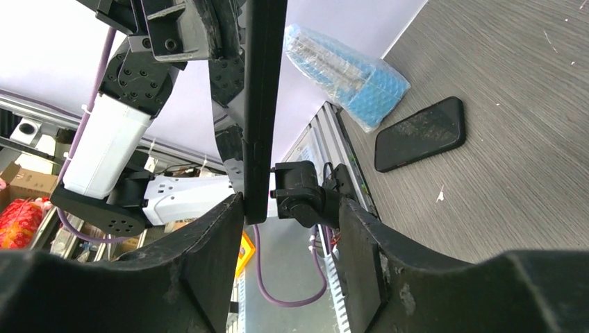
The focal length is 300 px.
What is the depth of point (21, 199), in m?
3.176
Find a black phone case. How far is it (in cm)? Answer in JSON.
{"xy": [381, 168], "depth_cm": 47.8}
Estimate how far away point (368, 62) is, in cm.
48.6
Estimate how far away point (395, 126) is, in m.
0.481
